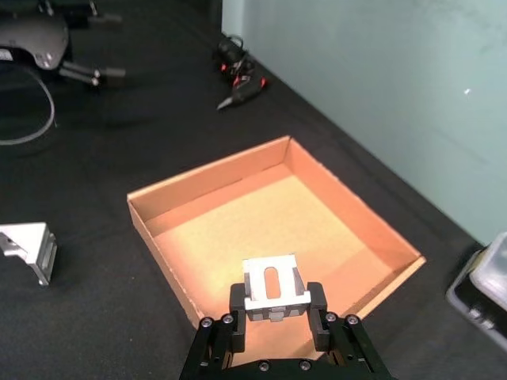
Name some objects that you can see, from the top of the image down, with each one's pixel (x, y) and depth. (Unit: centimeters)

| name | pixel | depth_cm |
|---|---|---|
| black red screwdriver tool | [245, 87] | 48.0 |
| orange cardboard box | [199, 225] | 32.1 |

